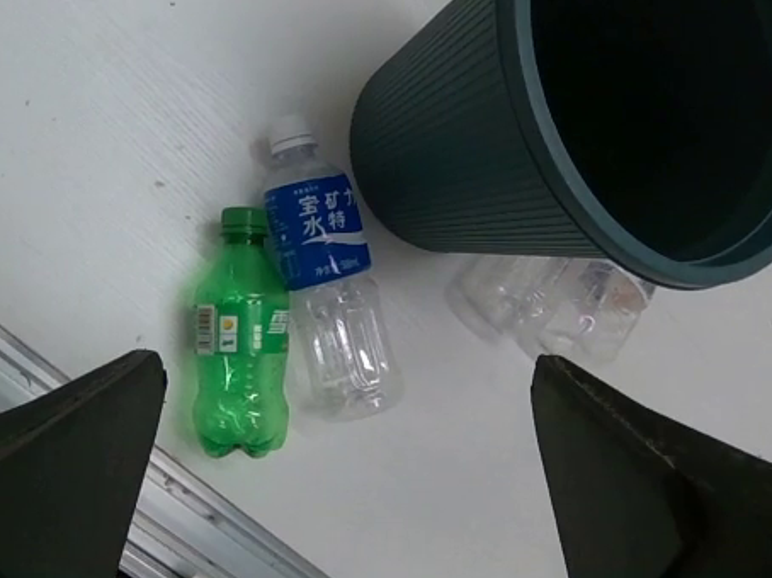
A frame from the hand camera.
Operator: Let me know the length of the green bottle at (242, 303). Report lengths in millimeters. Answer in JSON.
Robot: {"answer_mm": 154}
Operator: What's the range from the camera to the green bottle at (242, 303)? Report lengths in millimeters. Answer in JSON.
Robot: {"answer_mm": 415}
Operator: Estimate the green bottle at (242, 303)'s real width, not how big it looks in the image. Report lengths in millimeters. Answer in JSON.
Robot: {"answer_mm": 56}
